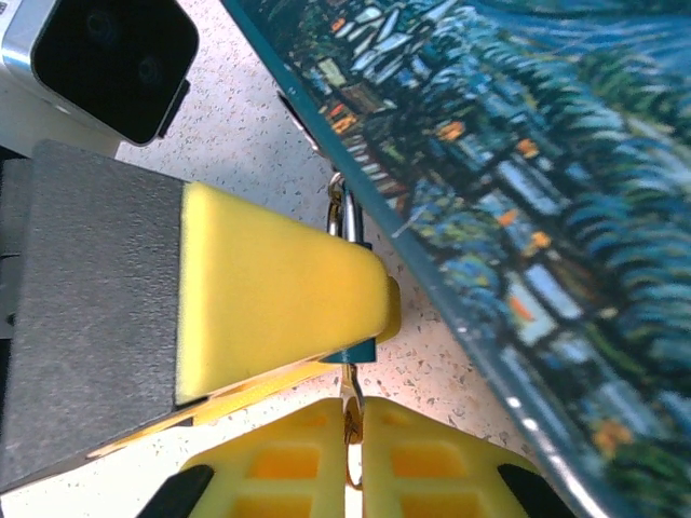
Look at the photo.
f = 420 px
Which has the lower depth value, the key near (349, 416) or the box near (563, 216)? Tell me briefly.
The box, by the look of it.
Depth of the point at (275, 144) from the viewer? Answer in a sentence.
The depth is 21.8 cm.
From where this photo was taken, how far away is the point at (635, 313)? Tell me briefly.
Somewhere near 4.5 cm.
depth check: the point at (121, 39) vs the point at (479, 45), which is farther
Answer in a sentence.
The farther one is the point at (121, 39).
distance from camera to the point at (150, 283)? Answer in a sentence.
I'd say 6.6 cm.
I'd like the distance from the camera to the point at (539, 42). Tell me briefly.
Depth: 6.1 cm.
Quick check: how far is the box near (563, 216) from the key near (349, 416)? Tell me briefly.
About 5.3 cm, straight-line.
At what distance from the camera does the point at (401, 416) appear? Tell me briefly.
Roughly 8.1 cm.
